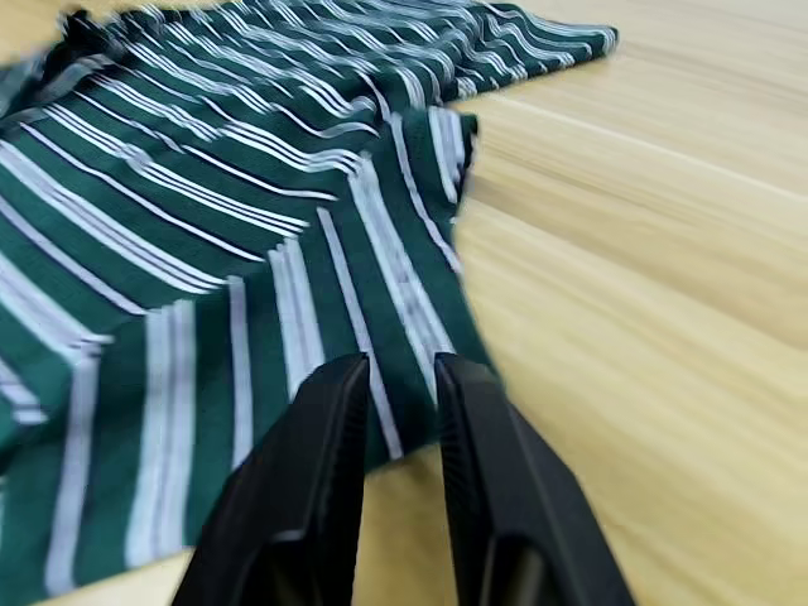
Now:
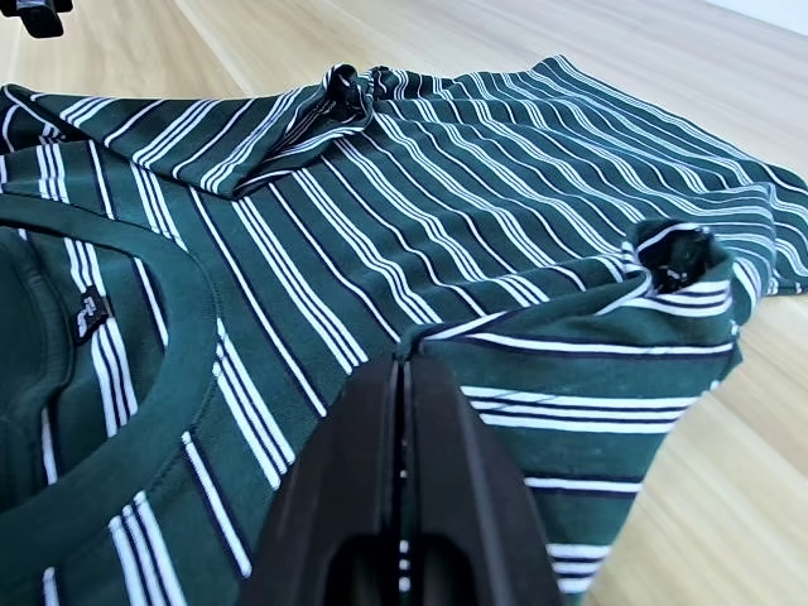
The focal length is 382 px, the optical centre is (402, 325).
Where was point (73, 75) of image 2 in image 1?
out of view
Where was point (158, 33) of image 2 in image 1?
out of view
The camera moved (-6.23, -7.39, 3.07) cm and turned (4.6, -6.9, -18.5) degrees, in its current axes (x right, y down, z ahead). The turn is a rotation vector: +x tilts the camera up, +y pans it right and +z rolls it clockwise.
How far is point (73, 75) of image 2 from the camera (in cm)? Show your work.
Match in image 1: out of view, so can't triangulate
Estimated depth ≈ 28.5 cm
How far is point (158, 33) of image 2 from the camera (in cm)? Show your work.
Match in image 1: out of view, so can't triangulate
Estimated depth ≈ 34.8 cm
